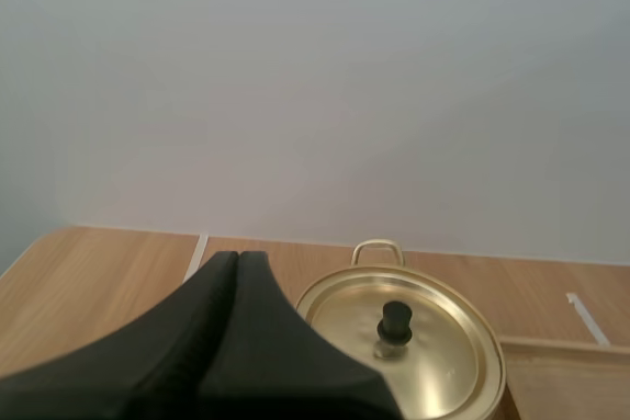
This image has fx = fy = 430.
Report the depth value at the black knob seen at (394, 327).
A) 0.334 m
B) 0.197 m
A
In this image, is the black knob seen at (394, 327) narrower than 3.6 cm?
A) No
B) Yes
B
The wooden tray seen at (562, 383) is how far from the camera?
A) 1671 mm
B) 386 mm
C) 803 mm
B
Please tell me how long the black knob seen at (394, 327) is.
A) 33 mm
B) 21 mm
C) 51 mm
A
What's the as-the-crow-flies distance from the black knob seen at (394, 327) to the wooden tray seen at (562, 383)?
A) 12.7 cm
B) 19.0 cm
B
